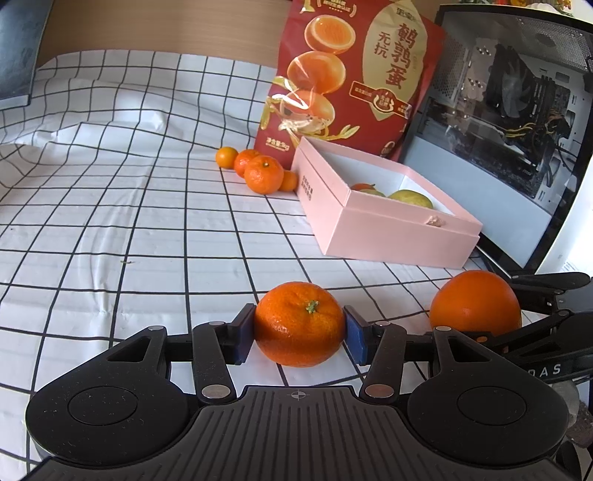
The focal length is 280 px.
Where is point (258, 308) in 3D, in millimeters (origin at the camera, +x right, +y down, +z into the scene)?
(-19, 32, 133)

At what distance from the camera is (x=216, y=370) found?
6.8 cm

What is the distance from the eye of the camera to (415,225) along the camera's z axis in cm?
25.8

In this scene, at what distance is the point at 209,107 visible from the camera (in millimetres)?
419

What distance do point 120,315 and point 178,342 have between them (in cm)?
8.4

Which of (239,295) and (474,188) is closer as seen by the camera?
(239,295)

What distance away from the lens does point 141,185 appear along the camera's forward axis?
10.83 inches

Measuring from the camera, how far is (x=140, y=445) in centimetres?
3.7

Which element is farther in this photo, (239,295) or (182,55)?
(182,55)

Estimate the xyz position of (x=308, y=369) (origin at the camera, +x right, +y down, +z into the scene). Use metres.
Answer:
(0.006, 0.074, 0.150)

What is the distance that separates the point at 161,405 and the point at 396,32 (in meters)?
0.512

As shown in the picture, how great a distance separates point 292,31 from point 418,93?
24.1 centimetres

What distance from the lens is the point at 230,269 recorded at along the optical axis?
0.206 metres

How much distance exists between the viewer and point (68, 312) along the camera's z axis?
124 mm

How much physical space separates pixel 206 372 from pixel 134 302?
115 mm

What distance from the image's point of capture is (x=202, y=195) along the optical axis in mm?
292

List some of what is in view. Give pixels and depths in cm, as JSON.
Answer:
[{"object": "red snack bag", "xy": [353, 74], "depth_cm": 36.3}, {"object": "mandarin", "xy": [299, 323], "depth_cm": 12.2}, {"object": "computer case", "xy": [511, 123], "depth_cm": 30.8}, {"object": "checked cloth", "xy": [130, 208], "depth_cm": 23.3}]

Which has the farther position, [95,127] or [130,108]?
[130,108]
